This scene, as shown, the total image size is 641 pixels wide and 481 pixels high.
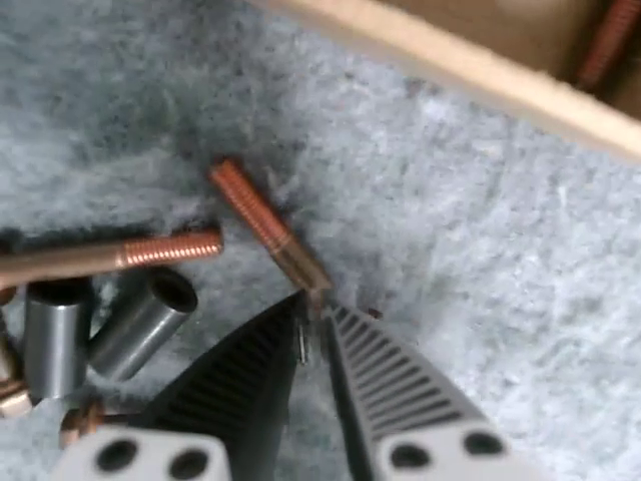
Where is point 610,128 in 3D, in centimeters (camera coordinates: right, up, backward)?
(5.0, 1.9, -7.9)

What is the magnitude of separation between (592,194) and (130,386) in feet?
0.527

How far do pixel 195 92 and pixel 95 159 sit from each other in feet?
0.112

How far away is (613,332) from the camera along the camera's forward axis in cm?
15.4

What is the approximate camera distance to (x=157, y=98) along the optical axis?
0.123 metres

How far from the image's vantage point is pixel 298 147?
0.130 meters

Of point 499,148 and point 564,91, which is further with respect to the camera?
point 499,148

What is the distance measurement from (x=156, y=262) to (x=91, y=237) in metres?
0.021

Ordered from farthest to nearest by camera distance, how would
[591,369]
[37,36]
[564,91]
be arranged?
1. [591,369]
2. [37,36]
3. [564,91]

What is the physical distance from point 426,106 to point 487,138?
2.1cm

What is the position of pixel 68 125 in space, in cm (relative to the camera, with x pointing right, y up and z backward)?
(-6.9, 3.1, -12.3)

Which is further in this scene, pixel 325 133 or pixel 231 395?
pixel 325 133

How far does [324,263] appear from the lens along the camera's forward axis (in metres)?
0.141

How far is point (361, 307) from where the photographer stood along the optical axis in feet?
0.482

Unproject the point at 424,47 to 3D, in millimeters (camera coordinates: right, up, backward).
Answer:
(17, 32, -76)

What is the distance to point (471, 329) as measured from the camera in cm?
15.1

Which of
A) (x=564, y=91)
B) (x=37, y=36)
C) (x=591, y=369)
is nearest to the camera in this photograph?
(x=564, y=91)

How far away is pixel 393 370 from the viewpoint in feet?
0.312

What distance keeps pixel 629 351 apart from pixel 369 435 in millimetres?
127

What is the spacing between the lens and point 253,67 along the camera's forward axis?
12.2 centimetres

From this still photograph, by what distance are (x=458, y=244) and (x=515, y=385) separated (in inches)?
2.30

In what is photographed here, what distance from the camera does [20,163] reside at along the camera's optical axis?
0.126 m

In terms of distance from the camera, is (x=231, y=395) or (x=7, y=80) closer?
(x=231, y=395)
